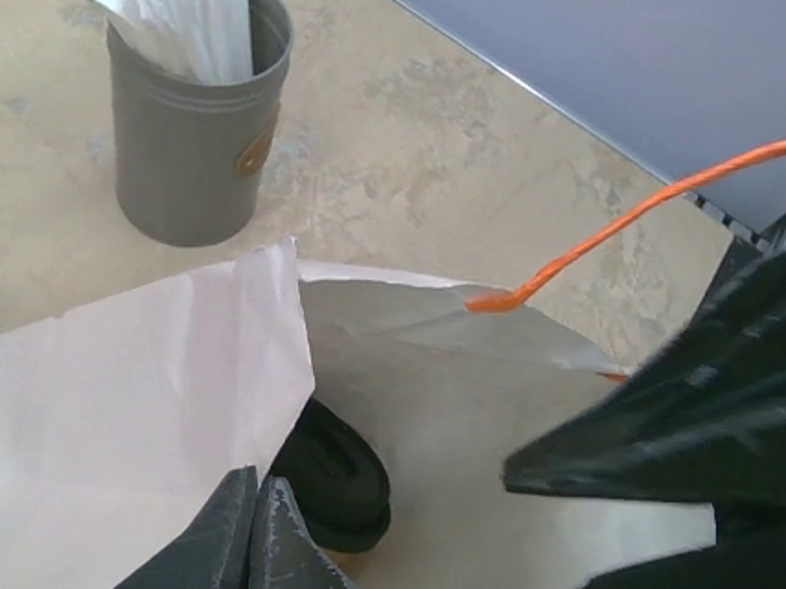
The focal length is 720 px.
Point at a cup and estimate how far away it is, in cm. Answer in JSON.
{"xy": [194, 142], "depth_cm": 42.5}
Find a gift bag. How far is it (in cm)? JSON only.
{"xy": [78, 435], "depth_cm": 20.0}
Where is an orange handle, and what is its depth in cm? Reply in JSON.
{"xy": [499, 302], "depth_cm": 18.8}
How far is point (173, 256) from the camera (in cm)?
51.8
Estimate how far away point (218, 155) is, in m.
0.440
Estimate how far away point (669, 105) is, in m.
0.647
